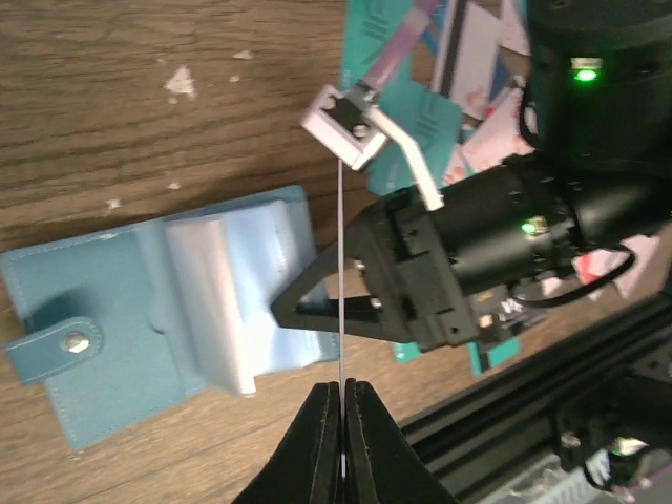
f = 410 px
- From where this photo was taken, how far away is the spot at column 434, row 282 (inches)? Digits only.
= 6.7
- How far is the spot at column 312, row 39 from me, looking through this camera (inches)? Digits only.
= 10.5
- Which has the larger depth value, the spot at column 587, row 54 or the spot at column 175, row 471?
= spot at column 175, row 471
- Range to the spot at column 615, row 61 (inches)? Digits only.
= 4.7
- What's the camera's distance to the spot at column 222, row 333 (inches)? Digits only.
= 8.3
